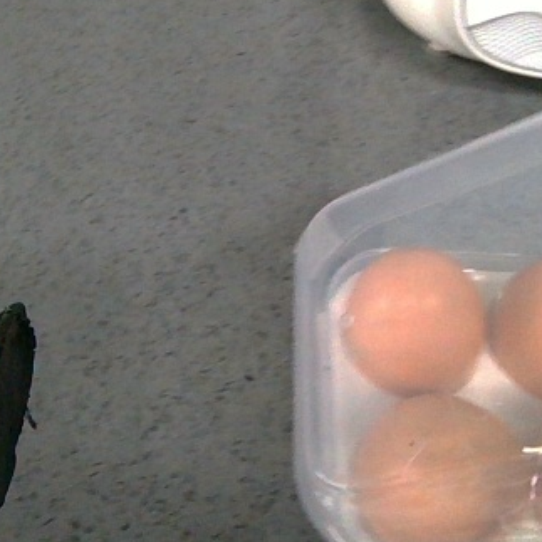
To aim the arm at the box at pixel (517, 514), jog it 5.2 cm to the right and 6.9 cm down.
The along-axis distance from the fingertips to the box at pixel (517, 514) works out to 1.6 cm.
